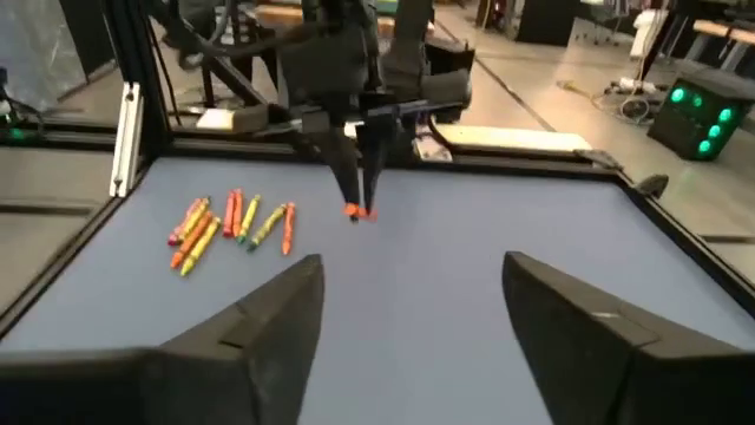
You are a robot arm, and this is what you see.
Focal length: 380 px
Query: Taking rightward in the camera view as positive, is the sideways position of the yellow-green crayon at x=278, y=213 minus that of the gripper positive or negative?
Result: Negative
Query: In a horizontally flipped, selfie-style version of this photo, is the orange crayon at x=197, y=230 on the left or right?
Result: Right
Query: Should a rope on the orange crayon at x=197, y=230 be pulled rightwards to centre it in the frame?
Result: Yes
